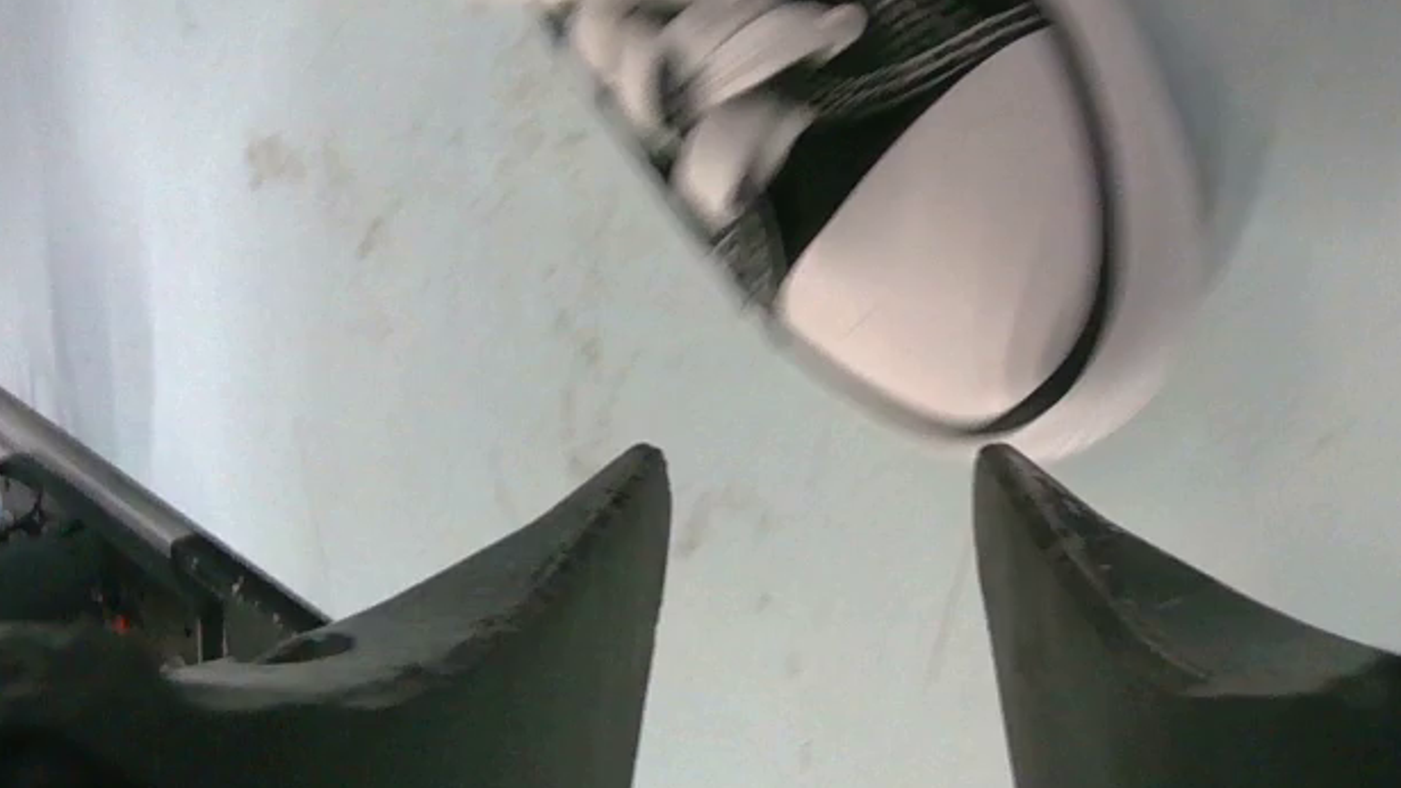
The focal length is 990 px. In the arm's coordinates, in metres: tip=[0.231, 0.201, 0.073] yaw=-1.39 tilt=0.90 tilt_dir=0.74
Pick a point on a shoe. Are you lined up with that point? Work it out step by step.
Shoe: at (850, 33)
Where the gripper would land if it went straight down: (910, 427)
Gap right in the image ≈ -0.010 m
Gap up in the image ≈ 0.068 m
Image right, in the arm's axes = (cos(yaw), sin(yaw)) = (cos(-1.39), sin(-1.39)) = (0.180, -0.984)
Image up, in the arm's axes = (-sin(yaw), cos(yaw)) = (0.984, 0.180)
Move = gap right × image right + gap up × image up = -0.010 × (0.180, -0.984) + 0.068 × (0.984, 0.180) = (0.065, 0.022) m
New position = tip + move = (0.231, 0.201) + (0.065, 0.022) = (0.296, 0.223) m
Distance to move = √(0.065² + 0.022²) = 0.069 m
Lined up (within 0.02 m)? 0.069 ≥ 0.02, so no
